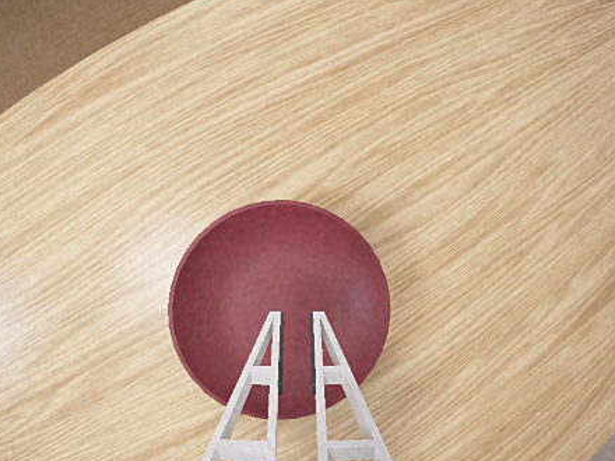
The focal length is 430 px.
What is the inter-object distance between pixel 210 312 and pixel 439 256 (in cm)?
17.3

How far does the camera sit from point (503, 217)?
329 mm

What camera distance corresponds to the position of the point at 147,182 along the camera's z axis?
0.288 meters

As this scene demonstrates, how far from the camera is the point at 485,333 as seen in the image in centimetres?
32.0

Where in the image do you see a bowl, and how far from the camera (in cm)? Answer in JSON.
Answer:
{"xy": [277, 275], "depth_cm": 29.4}

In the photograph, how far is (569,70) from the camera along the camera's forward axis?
0.354 meters

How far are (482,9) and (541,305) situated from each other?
271 millimetres

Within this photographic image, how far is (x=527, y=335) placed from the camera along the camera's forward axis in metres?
0.327

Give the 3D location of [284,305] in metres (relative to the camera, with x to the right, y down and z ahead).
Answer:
(-0.016, 0.051, 0.294)

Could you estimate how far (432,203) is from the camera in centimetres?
32.0

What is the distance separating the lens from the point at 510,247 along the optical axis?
1.077ft

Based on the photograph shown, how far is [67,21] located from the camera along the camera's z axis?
1.152m

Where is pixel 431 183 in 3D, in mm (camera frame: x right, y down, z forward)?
(95, -35, 320)
